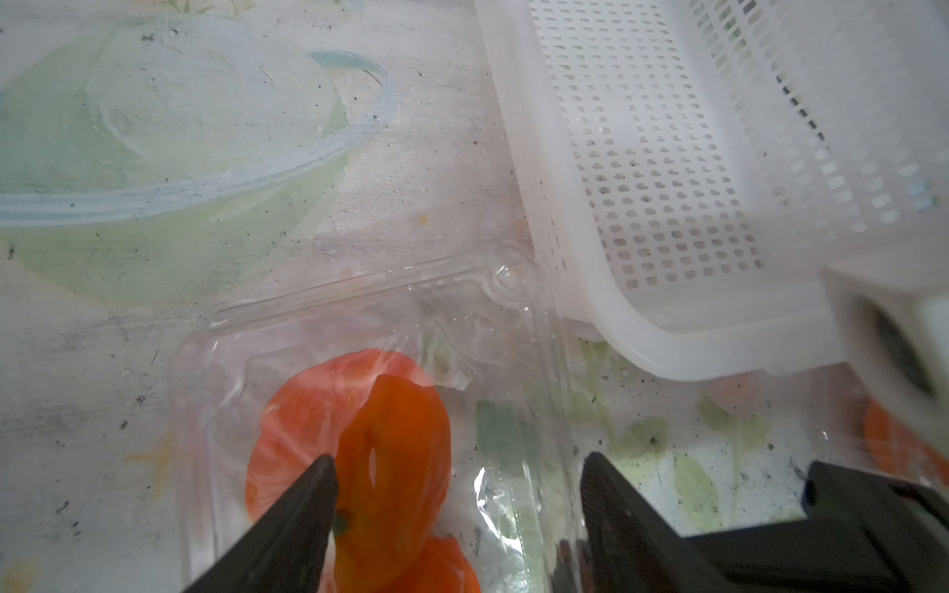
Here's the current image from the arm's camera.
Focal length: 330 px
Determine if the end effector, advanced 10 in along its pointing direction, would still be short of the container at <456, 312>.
No.
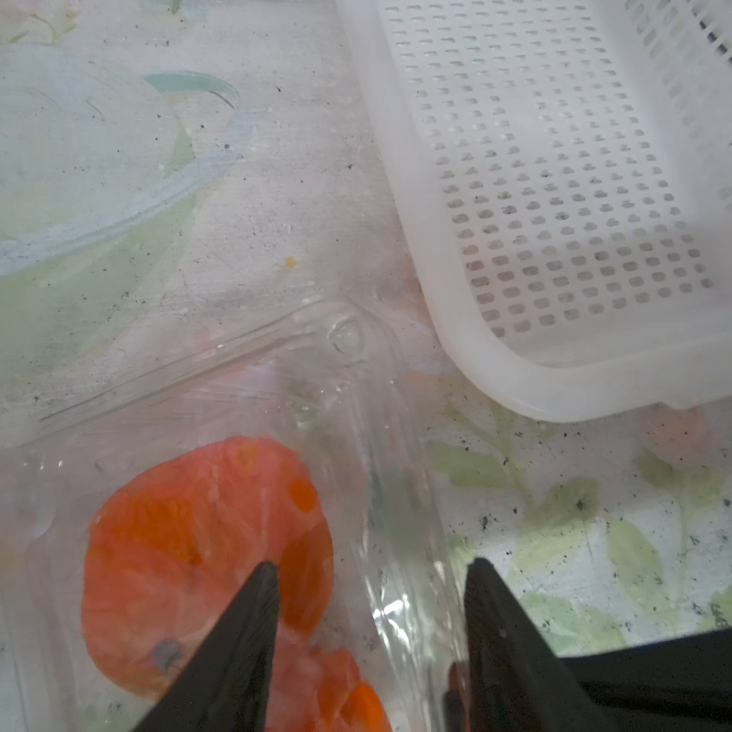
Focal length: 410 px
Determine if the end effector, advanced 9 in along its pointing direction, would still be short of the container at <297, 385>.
No.
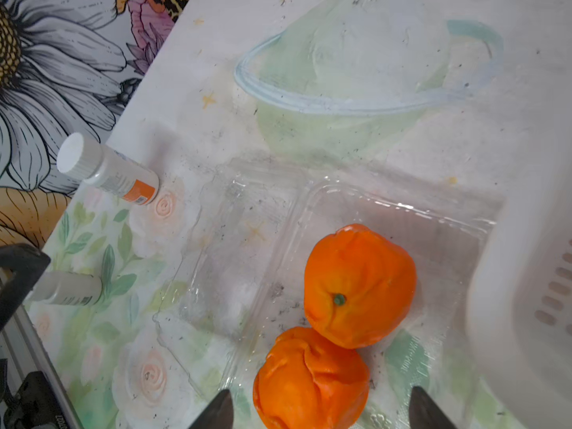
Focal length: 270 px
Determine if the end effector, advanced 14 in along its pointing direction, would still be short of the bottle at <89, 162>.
No.
